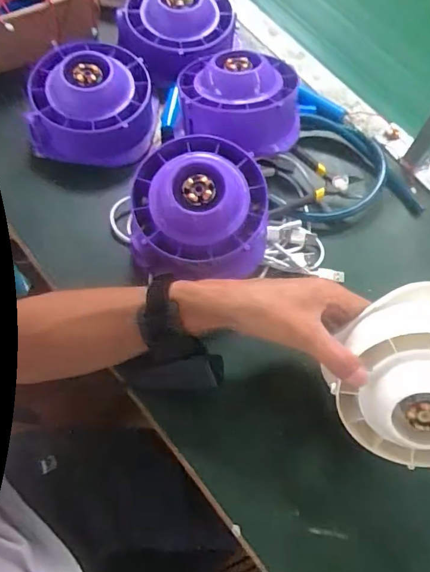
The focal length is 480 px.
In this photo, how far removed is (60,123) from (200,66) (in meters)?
0.170

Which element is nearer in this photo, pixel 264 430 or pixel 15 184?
pixel 264 430

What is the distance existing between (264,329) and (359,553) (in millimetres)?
213

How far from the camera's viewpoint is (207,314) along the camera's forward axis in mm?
382

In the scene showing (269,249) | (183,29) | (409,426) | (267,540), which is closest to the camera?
(409,426)

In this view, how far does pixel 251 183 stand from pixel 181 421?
237 mm

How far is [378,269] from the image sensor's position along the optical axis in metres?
0.527

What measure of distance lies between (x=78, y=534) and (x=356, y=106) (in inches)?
23.87

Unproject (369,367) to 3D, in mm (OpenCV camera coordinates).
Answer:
(117, 62, 358)

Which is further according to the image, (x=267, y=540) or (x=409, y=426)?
(x=267, y=540)

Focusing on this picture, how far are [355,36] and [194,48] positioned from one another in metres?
0.273

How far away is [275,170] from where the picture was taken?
555mm

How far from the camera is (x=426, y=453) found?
38.2cm

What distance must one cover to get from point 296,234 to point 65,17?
41.9 cm

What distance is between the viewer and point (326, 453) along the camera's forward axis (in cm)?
42.9

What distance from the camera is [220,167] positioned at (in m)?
0.449

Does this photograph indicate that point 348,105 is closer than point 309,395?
No

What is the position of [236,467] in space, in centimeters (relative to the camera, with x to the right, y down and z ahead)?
(1.9, 16.5, 43.1)

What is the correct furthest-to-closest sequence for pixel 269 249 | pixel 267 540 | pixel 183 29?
pixel 183 29, pixel 269 249, pixel 267 540

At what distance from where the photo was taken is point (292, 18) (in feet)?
2.246

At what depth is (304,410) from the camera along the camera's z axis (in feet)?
1.452

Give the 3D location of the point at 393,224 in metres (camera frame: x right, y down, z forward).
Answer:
(0.202, -0.069, 0.536)

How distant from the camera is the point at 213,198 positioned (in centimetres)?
43.4
